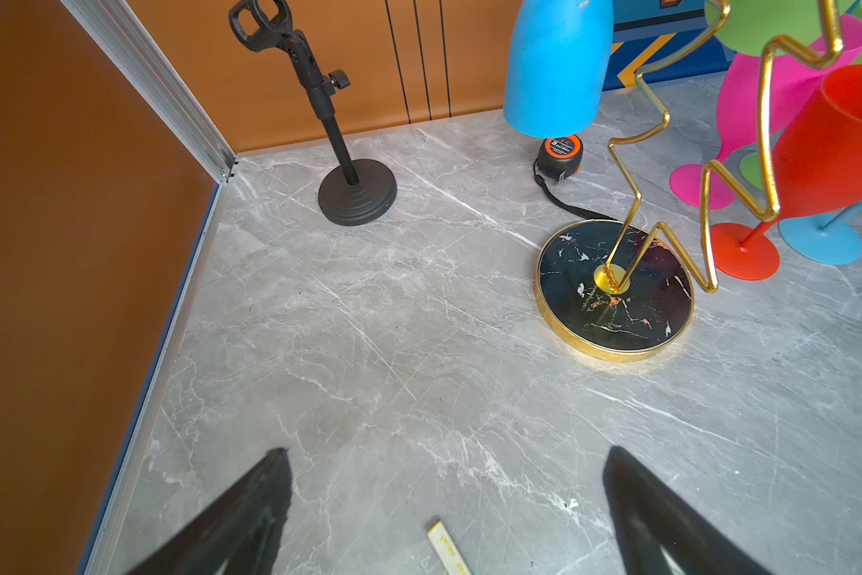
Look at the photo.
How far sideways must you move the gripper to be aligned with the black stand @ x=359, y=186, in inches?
left by 4.9 in
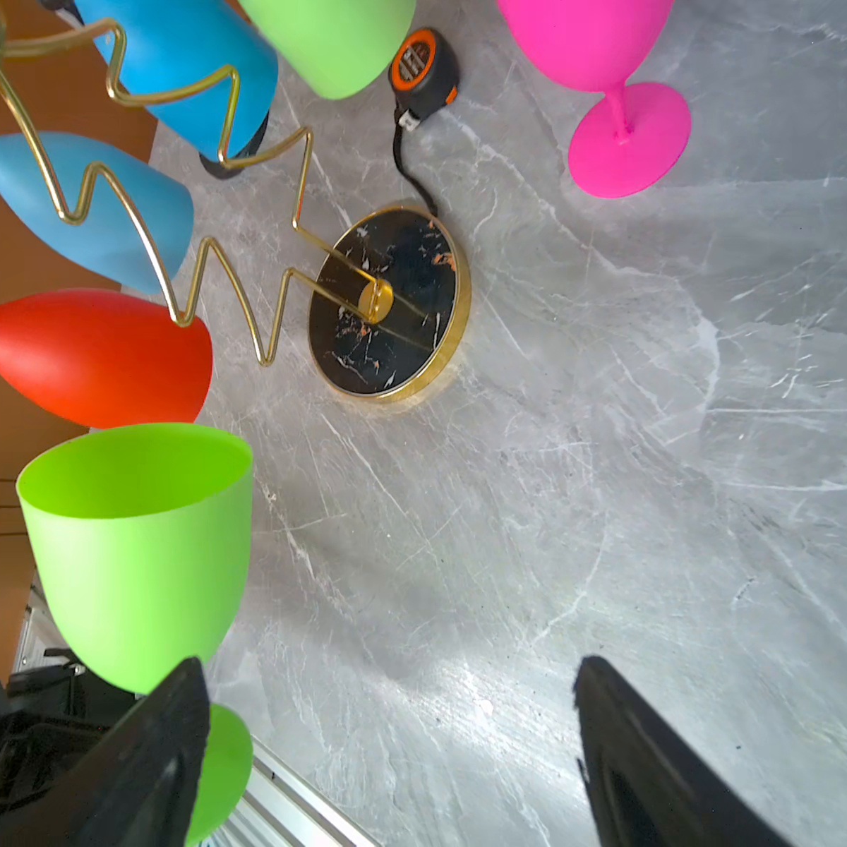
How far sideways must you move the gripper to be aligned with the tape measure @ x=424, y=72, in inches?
right by 0.8 in
